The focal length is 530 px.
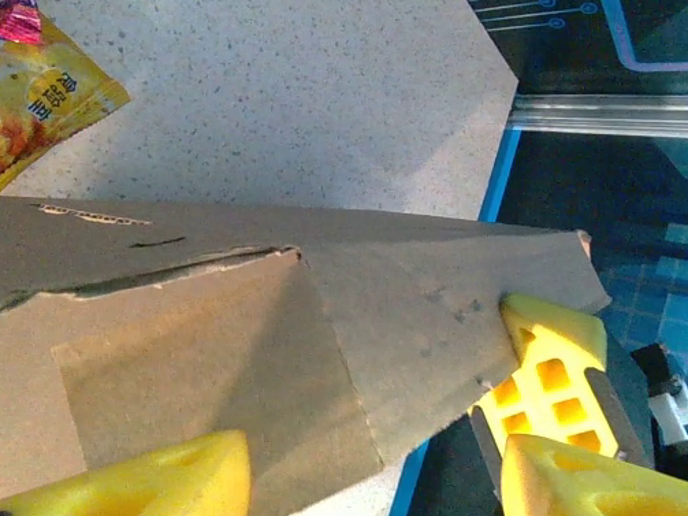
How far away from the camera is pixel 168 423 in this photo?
0.09 meters

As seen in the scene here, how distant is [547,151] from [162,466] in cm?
76.4

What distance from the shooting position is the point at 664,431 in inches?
9.02

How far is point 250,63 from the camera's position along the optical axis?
1.293 ft

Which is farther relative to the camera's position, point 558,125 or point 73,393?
point 558,125

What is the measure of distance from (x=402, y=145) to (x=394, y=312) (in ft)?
1.45

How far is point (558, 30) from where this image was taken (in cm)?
59.1

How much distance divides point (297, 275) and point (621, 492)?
0.07m

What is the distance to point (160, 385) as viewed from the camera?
92 millimetres

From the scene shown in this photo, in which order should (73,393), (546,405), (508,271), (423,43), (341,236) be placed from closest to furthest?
(73,393) → (341,236) → (546,405) → (508,271) → (423,43)

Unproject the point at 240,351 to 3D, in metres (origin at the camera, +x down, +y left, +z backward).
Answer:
(0.018, 0.020, -0.101)

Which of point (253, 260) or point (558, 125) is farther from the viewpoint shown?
point (558, 125)

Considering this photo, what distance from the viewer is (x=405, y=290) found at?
14.0 cm

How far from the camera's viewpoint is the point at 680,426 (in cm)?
22.8

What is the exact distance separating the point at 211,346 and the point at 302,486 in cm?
3.1

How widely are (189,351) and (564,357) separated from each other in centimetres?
12.3

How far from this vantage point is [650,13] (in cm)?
51.7

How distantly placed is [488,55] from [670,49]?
0.654 feet

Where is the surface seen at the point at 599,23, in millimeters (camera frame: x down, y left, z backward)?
(-251, -275, -558)

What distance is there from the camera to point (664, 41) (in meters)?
0.55

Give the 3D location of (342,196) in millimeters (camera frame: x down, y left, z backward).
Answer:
(-57, 1, -497)

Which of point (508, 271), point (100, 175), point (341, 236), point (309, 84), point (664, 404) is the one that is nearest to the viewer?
point (341, 236)

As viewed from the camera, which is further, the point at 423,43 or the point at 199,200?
the point at 423,43
